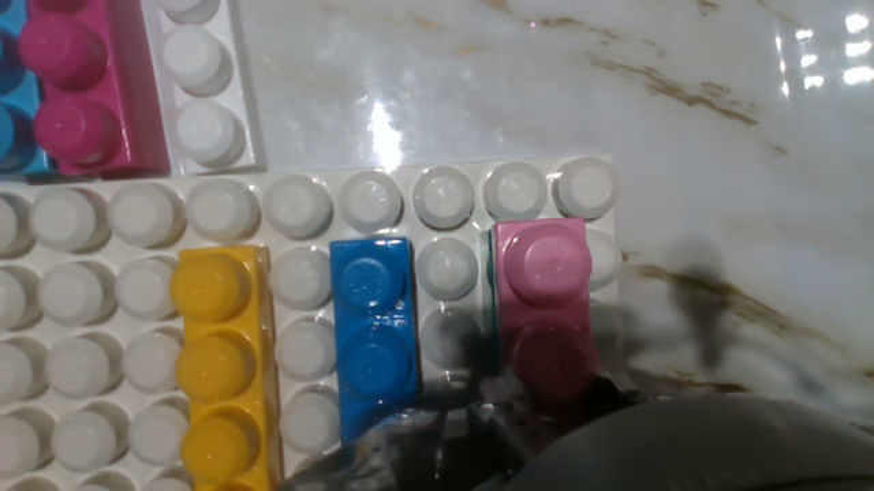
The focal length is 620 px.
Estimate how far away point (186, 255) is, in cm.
24.4
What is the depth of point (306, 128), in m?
0.297
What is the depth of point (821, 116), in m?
0.309
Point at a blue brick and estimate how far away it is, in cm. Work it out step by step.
Pixel: (374, 328)
Endpoints: (336, 342), (415, 337)
Apparent size = sqrt((415 - 336)^2 + (342 - 337)^2) = 79 px
True size: about 3.1 cm
Depth = focal length * true size / apparent size = 620 * 3.1 / 79 = 24.3 cm
